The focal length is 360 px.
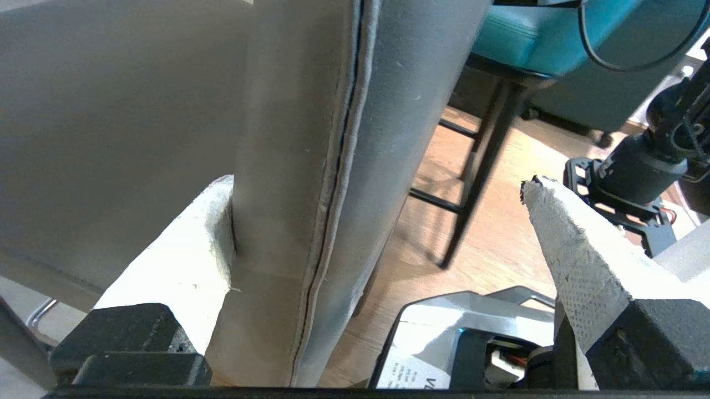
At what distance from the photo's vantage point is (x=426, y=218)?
1.179m

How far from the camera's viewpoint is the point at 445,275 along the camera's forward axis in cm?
102.0

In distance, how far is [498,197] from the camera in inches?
51.61

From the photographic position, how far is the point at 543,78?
0.603 m

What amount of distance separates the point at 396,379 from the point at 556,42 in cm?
56.2

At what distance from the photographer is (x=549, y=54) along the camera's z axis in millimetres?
573

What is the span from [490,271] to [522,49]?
673 millimetres

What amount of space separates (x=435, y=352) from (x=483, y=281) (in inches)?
20.90

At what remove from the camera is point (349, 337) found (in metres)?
0.826

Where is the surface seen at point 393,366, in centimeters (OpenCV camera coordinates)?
(5.6, 23.5, 51.8)

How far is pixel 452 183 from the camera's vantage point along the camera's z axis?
1.347 metres

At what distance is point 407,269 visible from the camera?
3.310 ft

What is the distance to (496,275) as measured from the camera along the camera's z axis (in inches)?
41.48

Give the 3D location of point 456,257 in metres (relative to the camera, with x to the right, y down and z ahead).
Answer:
(0.303, 0.162, 1.076)

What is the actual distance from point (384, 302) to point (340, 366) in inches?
7.93

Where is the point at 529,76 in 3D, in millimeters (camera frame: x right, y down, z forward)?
(292, -213, 600)
